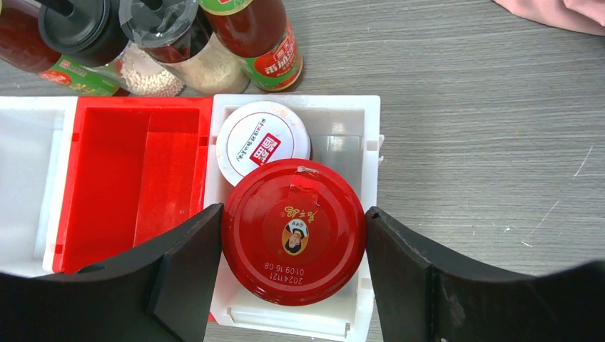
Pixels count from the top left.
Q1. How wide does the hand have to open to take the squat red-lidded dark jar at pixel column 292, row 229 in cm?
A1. 6.2 centimeters

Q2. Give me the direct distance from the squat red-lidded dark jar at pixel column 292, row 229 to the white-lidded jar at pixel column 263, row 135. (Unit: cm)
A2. 8.2 centimeters

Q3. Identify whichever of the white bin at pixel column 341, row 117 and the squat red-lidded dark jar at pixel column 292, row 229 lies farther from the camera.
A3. The white bin

